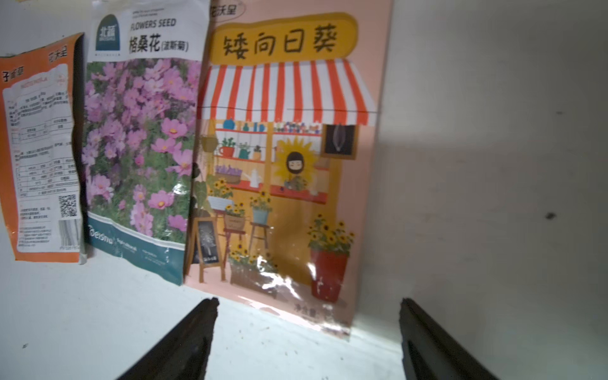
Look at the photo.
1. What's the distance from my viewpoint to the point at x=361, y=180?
About 11 centimeters.
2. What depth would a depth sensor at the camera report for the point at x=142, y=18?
About 14 centimeters.
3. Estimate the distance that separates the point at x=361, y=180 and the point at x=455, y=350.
About 7 centimeters.
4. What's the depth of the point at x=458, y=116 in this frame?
About 9 centimeters.
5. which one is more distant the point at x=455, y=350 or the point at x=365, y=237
The point at x=365, y=237.
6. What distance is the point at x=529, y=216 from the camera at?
About 9 centimeters.
